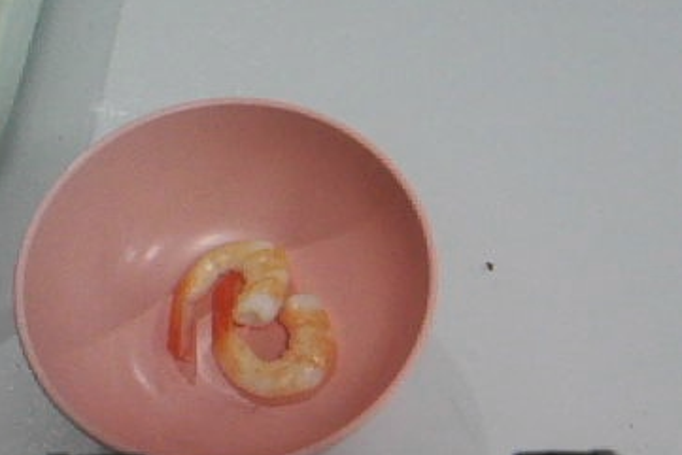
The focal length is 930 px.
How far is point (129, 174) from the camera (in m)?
0.330
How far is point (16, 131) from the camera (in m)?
0.395
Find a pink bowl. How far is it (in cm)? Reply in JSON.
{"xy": [199, 176], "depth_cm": 34.2}
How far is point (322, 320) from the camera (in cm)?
33.7
